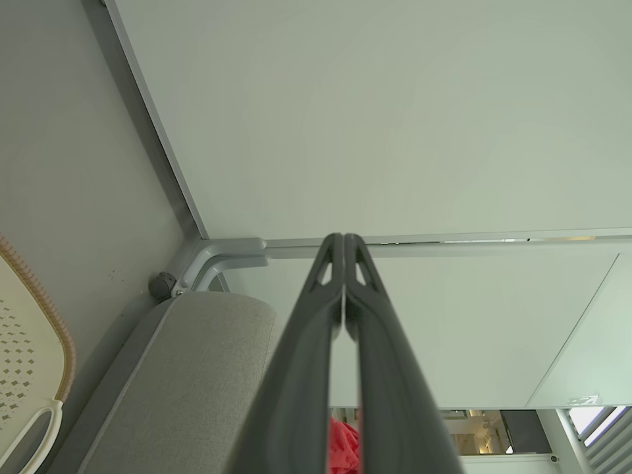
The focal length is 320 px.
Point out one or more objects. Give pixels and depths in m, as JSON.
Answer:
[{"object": "wall panels", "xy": [438, 118], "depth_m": 0.648}]

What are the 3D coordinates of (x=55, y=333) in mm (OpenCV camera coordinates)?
(-316, 117, 400)

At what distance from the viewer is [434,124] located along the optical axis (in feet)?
2.151

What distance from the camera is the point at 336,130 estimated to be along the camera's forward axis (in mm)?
688

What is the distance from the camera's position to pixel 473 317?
3.407ft

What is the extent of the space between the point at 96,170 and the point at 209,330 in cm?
38.3

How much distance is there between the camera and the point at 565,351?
3.643 ft

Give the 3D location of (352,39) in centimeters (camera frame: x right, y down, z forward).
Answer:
(6.7, -36.1, 57.3)

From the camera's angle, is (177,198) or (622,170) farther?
(177,198)

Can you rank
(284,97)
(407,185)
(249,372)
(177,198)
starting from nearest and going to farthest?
(249,372)
(284,97)
(407,185)
(177,198)

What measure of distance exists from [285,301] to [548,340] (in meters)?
0.922

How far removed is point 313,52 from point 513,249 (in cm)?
70.9

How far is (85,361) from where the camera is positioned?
23.89 inches

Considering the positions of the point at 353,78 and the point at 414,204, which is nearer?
the point at 353,78

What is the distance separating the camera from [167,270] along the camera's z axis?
0.864 meters

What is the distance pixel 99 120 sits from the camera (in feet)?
2.121

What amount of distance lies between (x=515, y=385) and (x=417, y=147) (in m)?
1.163

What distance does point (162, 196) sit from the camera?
84.8 cm
